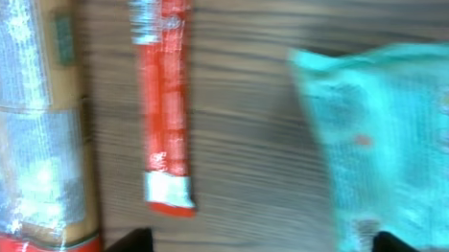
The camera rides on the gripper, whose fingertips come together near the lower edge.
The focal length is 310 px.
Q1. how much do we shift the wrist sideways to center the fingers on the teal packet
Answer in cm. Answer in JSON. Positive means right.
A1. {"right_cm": 6.1}

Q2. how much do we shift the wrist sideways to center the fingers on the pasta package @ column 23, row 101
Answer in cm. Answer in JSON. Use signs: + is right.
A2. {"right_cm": -14.4}

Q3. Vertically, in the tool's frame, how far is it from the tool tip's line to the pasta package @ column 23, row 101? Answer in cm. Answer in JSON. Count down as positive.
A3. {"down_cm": -1.2}

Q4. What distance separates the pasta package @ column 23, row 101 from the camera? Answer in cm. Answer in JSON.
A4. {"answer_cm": 18.3}

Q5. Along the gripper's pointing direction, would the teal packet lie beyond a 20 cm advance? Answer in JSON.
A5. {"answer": false}

